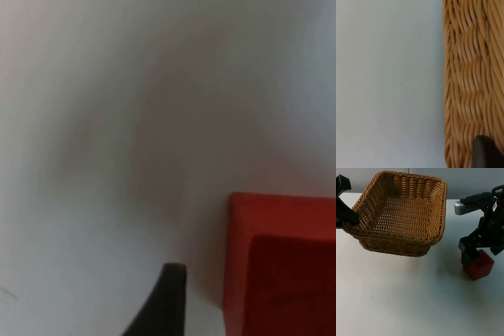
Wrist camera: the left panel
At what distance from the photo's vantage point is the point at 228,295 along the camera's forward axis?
0.149 meters

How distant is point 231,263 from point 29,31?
11.0 centimetres

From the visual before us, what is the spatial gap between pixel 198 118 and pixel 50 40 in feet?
0.198

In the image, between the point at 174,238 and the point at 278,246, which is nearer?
the point at 278,246

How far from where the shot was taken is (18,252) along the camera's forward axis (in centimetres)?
16.9

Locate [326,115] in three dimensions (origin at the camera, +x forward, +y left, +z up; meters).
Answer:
(0.157, -0.058, 0.020)

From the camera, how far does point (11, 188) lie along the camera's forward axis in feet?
0.544

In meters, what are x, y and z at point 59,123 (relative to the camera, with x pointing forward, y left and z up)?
(0.162, 0.041, 0.017)

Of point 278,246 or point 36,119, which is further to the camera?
point 36,119

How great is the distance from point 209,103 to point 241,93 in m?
0.012

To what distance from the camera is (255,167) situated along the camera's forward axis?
161 mm

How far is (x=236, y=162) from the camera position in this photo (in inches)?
6.33

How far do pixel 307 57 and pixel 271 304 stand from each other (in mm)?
91

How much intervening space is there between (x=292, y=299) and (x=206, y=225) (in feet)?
0.183

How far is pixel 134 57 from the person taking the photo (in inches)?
6.23

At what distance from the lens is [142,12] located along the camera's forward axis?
0.156 metres

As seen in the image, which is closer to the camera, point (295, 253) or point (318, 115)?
point (295, 253)

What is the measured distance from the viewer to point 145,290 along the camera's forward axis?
0.169 m

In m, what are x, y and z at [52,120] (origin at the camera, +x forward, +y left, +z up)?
(0.162, 0.043, 0.018)

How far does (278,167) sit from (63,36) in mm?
92

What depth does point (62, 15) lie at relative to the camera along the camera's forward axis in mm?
157
